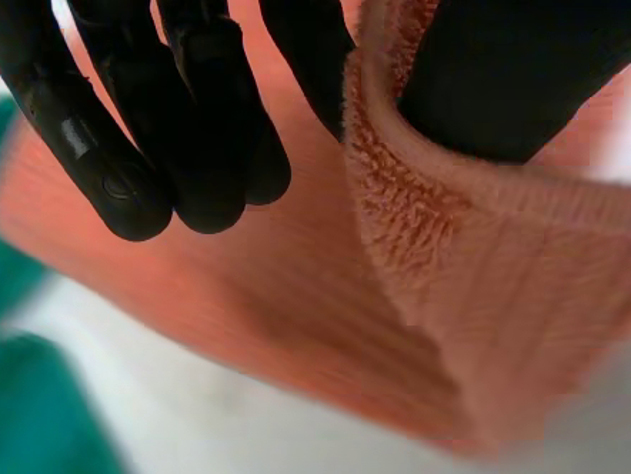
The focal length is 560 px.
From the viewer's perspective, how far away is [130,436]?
0.248m

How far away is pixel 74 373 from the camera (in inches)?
10.52

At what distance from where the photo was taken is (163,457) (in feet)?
0.791

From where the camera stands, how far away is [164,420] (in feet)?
0.811

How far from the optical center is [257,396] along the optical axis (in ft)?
0.771

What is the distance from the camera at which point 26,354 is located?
278 mm

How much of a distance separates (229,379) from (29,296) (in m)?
0.130

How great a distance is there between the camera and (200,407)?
243 millimetres

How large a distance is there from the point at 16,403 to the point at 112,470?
6.7 centimetres

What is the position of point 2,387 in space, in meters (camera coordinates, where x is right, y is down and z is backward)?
(-0.161, 0.078, -0.275)

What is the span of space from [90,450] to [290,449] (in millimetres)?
100

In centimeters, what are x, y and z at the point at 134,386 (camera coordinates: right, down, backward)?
(-8.5, 7.0, -25.6)

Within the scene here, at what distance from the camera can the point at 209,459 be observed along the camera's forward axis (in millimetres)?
232

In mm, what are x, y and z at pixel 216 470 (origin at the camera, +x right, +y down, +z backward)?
(-41, 97, -229)

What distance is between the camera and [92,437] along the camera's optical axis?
255mm

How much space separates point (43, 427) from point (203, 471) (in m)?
0.091
